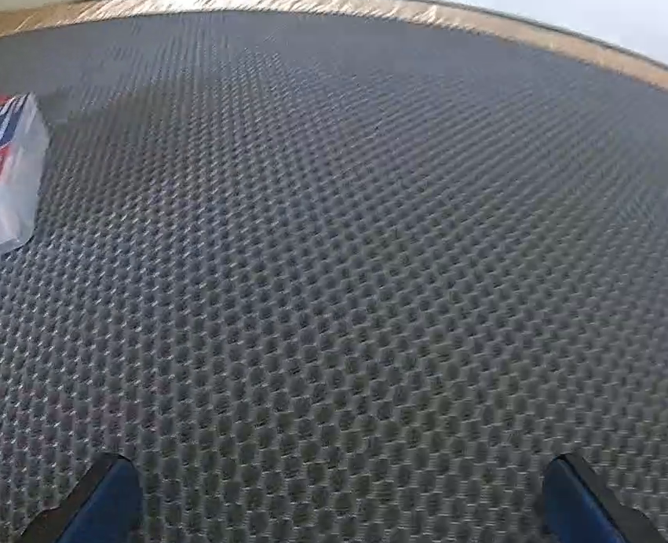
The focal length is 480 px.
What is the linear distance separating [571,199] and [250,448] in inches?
6.68

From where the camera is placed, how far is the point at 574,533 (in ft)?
0.299

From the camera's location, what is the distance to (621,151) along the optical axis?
232 millimetres

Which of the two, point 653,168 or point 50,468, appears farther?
point 653,168

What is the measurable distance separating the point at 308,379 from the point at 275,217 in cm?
7.3

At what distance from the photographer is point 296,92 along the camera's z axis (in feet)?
0.863

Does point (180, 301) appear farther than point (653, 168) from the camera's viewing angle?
No

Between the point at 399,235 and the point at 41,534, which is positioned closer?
the point at 41,534

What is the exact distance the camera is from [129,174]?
215 mm

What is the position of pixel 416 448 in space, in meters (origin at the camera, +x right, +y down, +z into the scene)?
(0.022, 0.048, 0.125)

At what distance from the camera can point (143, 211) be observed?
0.196 m

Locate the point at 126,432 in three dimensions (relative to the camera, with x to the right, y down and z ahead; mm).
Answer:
(-61, 46, 128)

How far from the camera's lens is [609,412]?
0.429ft

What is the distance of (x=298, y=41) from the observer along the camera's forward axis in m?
0.316

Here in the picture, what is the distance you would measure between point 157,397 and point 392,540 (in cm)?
7.9

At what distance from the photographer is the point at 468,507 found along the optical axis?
0.370 feet

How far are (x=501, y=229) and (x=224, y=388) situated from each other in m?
0.120

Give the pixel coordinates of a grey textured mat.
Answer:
(384, 255)
